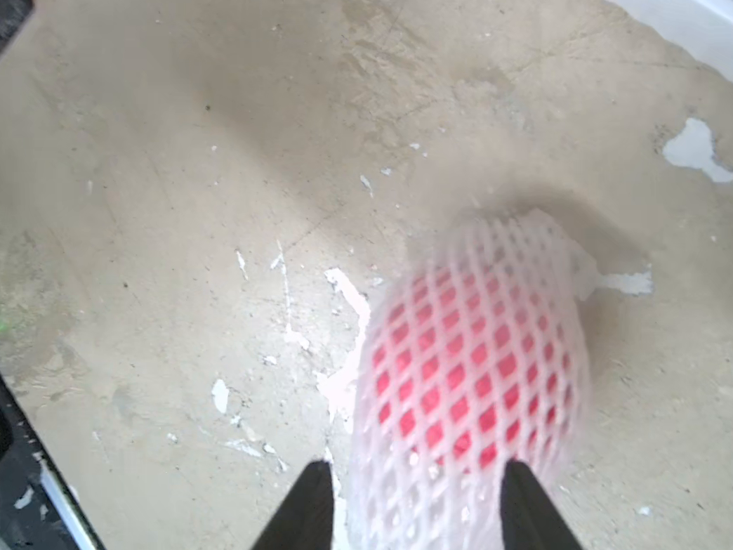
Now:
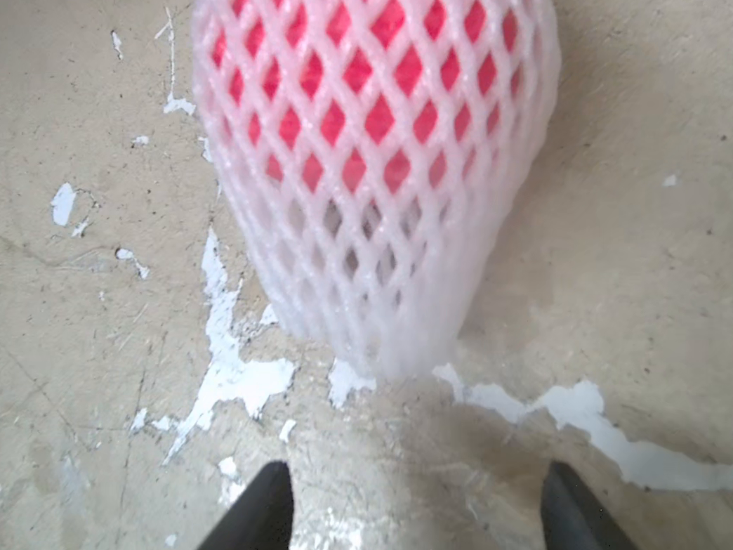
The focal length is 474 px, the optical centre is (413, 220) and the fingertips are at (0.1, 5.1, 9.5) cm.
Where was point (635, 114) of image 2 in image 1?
[628, 452]
